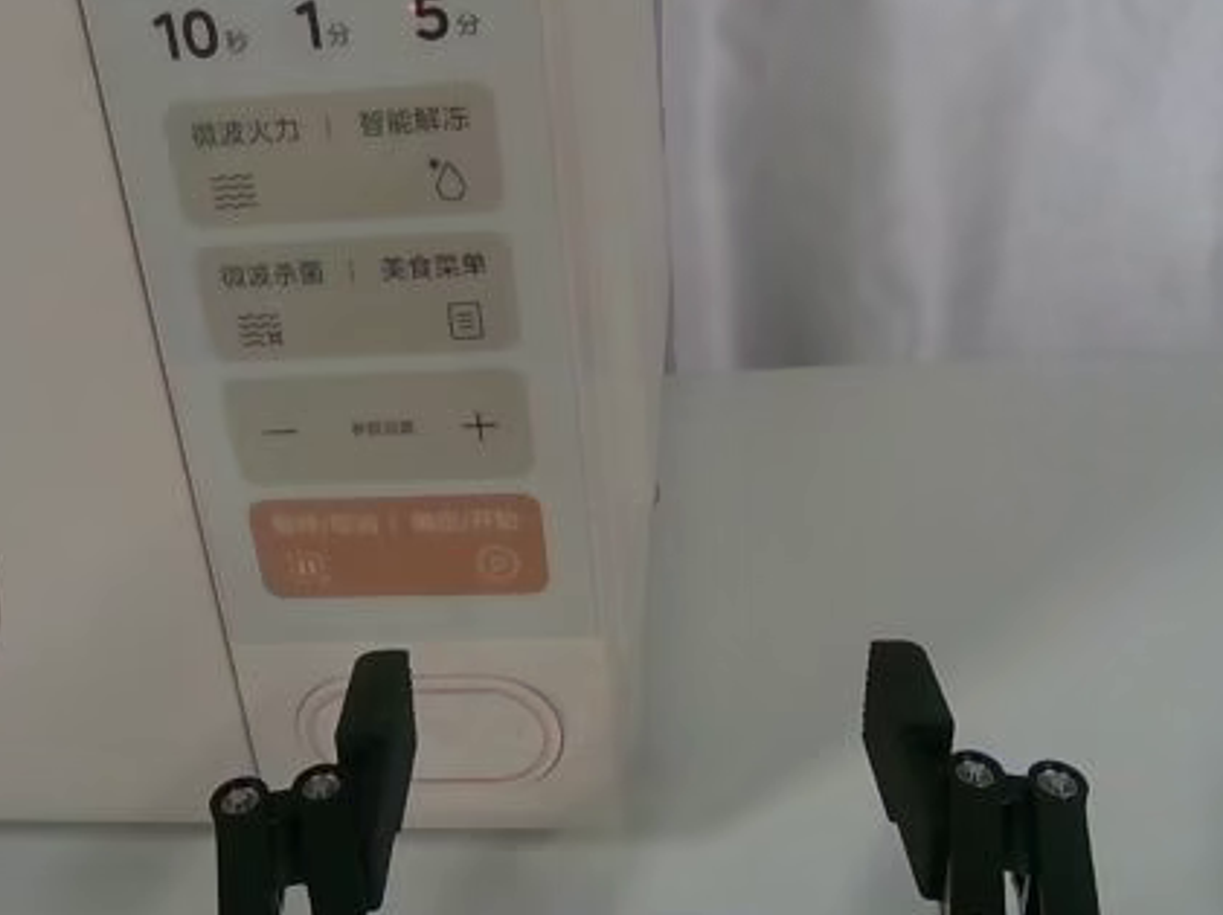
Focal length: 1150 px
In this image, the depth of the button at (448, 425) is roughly 21.6 cm.
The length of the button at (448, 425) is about 5.7 cm.
